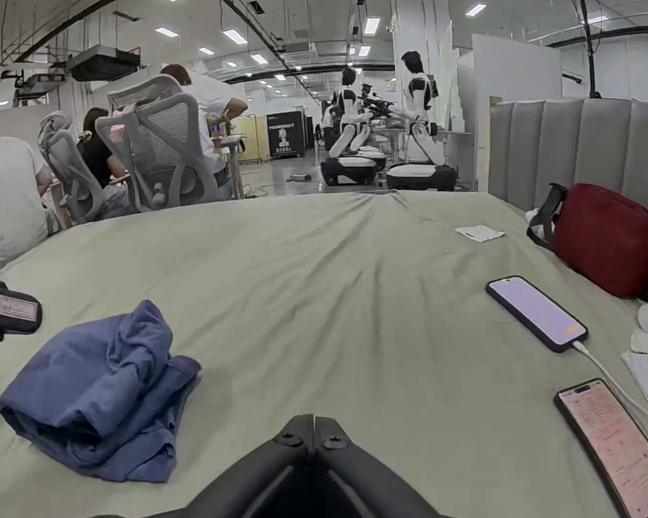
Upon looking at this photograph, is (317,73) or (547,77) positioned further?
(317,73)

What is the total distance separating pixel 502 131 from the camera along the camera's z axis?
85.1cm

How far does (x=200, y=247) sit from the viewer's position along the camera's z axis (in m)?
0.640

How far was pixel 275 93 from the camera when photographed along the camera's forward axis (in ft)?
21.702

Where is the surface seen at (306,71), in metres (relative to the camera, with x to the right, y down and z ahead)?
(-0.413, -4.576, 6.413)

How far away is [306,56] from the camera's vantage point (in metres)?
6.448

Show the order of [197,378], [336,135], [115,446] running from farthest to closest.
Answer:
[336,135] > [197,378] > [115,446]

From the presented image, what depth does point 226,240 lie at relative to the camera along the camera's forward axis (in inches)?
26.55

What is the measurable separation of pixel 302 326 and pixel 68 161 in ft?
5.901

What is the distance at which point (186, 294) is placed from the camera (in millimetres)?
449

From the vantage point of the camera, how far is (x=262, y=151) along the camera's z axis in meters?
6.592

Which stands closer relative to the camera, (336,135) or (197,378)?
(197,378)

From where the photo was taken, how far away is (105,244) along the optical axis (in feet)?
2.540

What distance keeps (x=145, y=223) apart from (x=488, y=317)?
1.063 metres

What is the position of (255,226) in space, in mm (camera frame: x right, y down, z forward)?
(-173, -83, 749)

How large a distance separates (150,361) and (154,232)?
0.711 metres

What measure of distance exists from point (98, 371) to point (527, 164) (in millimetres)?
1051
